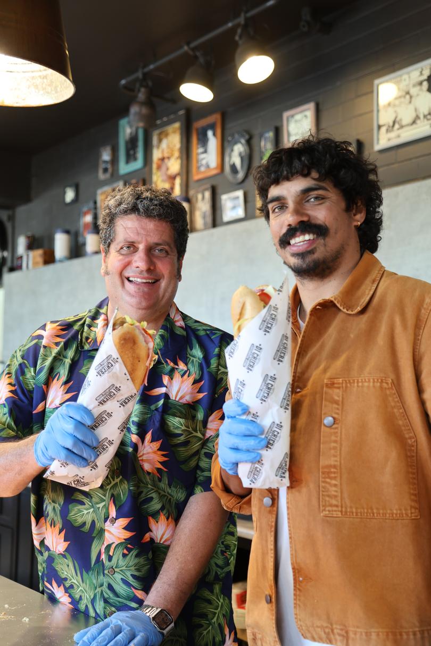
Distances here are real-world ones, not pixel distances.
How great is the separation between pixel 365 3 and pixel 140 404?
10.2ft

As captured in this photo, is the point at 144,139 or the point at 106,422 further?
the point at 144,139

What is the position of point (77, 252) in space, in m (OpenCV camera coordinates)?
(-1.38, -0.71, 6.06)

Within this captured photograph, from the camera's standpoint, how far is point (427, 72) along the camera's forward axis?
10.4 feet

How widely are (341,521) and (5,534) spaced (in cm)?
276

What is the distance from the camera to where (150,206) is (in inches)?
62.9

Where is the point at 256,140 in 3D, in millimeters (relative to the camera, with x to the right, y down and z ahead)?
(289, -1285, 4250)

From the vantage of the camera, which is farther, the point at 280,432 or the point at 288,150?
the point at 288,150

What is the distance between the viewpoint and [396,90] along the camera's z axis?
3318 mm

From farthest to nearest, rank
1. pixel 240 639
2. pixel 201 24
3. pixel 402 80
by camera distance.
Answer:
pixel 201 24, pixel 402 80, pixel 240 639

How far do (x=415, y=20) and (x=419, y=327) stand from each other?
8.99 ft

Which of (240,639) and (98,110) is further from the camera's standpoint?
(98,110)

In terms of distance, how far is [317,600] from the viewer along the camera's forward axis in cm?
119

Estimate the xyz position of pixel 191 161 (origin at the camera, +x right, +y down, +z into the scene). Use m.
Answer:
(-0.19, -1.29, 4.81)

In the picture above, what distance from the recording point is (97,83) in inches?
195

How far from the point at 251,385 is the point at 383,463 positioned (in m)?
0.30

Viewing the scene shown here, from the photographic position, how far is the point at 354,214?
1585 millimetres

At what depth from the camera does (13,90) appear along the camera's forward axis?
1.58 metres

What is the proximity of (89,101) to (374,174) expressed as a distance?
13.6 feet

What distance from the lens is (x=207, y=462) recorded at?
1.53 meters

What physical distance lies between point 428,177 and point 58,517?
8.36ft

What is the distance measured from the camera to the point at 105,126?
18.8 feet

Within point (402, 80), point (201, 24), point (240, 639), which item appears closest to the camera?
point (240, 639)
